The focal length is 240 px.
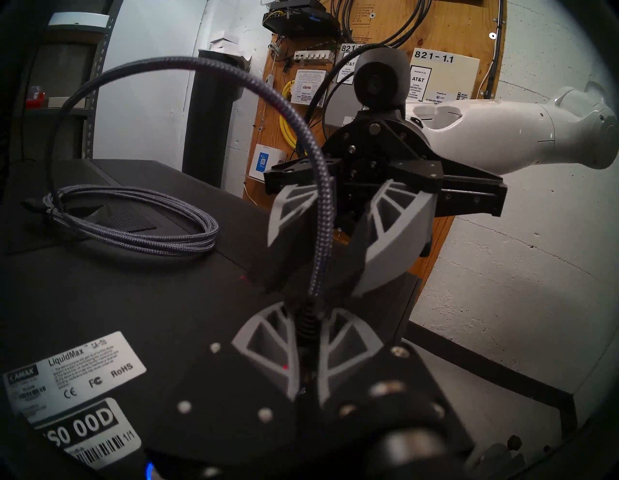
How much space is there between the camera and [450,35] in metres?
0.787

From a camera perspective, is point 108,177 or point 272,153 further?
point 272,153

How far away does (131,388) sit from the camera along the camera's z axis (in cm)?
8.0

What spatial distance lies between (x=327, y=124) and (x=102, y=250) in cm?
103.3

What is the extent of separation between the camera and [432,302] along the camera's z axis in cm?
107.9

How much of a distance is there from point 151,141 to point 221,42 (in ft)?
2.511

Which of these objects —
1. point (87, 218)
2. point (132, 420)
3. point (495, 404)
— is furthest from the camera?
point (495, 404)

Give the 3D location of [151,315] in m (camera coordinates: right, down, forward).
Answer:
(-0.087, 0.043, 0.121)

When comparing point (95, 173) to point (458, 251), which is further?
point (458, 251)

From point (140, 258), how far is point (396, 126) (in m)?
0.210

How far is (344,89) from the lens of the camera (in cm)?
93.9

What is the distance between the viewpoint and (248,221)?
0.981 ft

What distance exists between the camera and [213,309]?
5.49 inches

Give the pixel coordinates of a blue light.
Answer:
(149, 467)

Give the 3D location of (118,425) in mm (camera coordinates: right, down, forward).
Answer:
(-69, 69, 64)

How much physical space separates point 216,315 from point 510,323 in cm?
127.1

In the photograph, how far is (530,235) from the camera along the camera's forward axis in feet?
2.646

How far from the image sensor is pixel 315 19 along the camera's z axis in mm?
870
